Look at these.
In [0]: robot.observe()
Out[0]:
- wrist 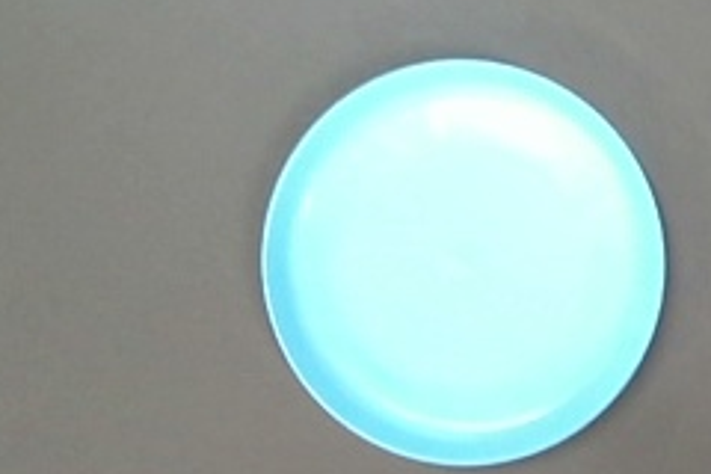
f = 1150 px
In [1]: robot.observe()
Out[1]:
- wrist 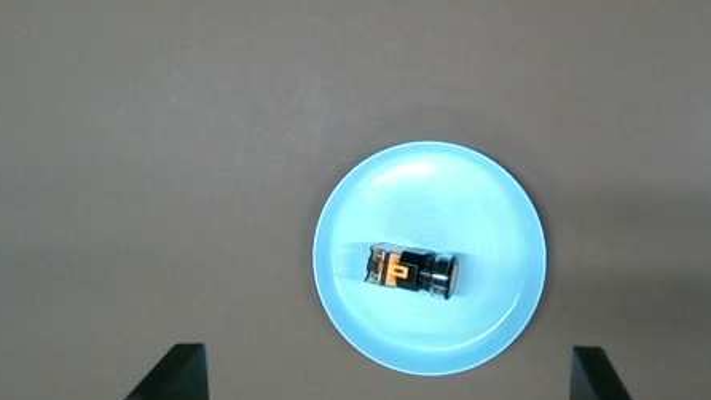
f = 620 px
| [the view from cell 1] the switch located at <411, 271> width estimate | 0.030 meters |
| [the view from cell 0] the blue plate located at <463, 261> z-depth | 0.542 meters |
